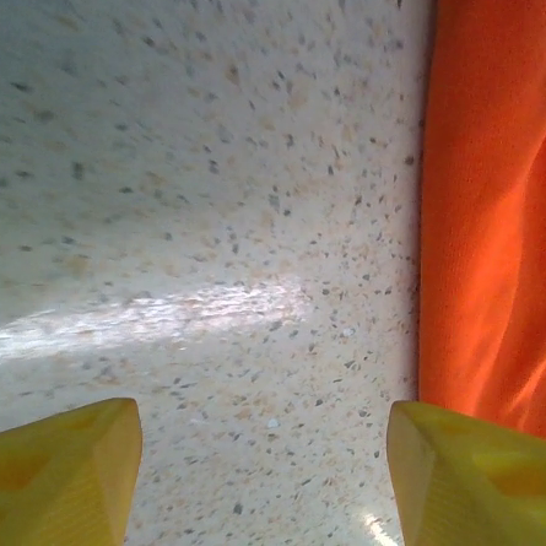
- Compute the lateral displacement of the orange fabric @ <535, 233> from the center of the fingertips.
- 11.2 centimetres to the right
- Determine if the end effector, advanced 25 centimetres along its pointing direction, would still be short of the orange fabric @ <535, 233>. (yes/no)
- no
